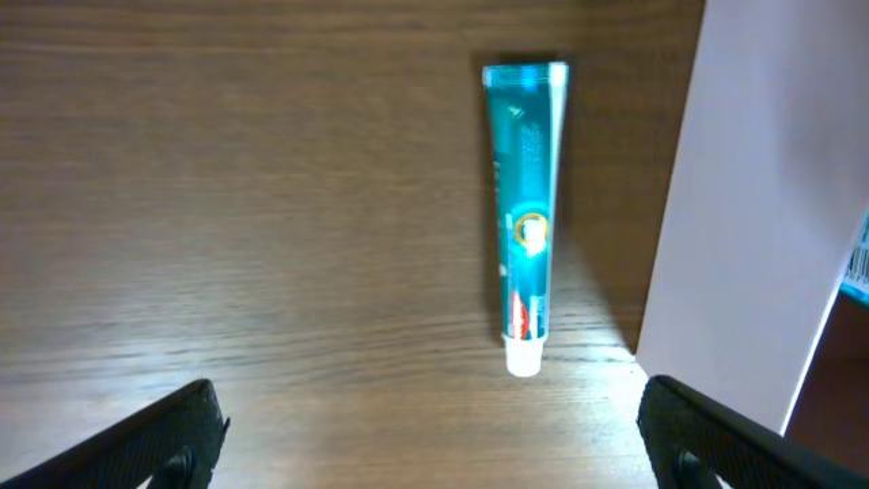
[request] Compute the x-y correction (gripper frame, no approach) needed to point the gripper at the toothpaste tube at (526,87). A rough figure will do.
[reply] Right: 1 inch, up: 2 inches
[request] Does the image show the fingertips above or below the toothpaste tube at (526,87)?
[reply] Below
